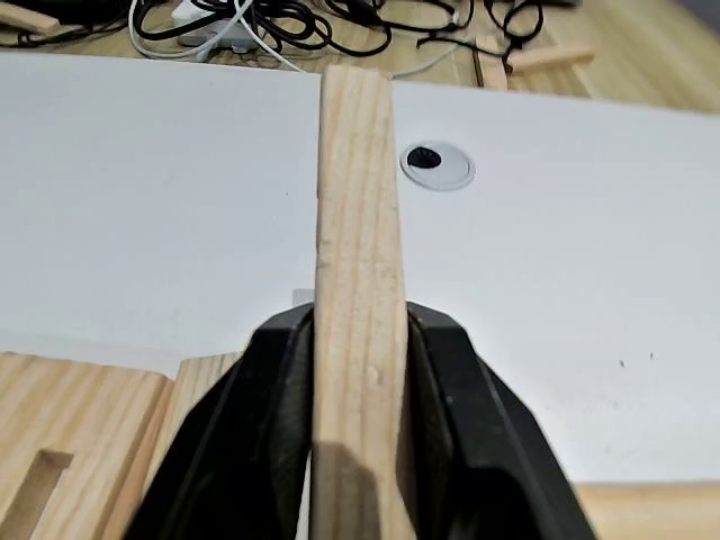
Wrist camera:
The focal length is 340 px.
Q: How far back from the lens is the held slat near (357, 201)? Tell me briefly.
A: Roughly 9.9 centimetres.
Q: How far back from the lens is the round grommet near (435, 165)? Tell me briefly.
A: Roughly 27.3 centimetres.
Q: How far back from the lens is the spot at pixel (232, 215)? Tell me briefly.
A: Roughly 23.2 centimetres.
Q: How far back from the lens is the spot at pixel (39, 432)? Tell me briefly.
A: Roughly 12.6 centimetres.
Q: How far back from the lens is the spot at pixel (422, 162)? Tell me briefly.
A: Roughly 27.3 centimetres.
